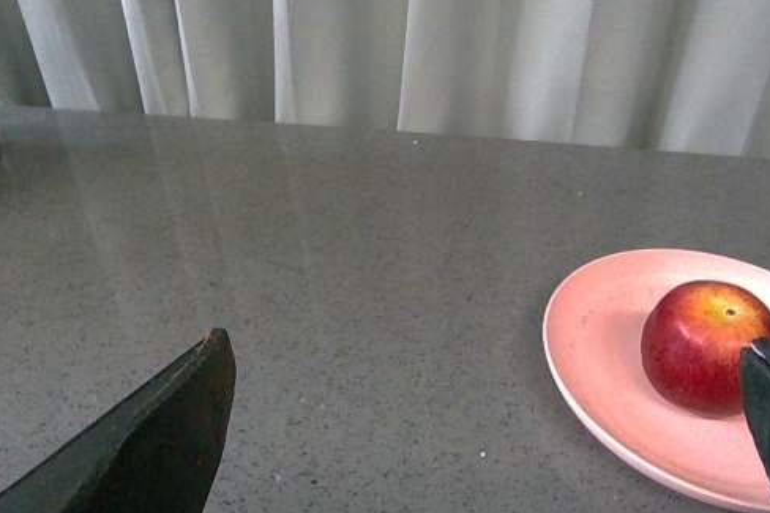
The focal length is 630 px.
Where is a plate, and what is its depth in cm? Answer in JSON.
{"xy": [598, 376], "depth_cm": 41.1}
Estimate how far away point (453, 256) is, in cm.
53.9
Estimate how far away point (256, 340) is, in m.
0.447
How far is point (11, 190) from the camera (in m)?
0.638
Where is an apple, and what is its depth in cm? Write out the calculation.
Location: (699, 325)
Edges: (672, 403), (738, 286)
Span in the image = √((738 − 672)² + (403 − 286)²) = 134 px
Real span ≈ 8.1 cm
Depth = focal length × real span ÷ span in the image = 630 × 8.1 ÷ 134 = 38.1 cm
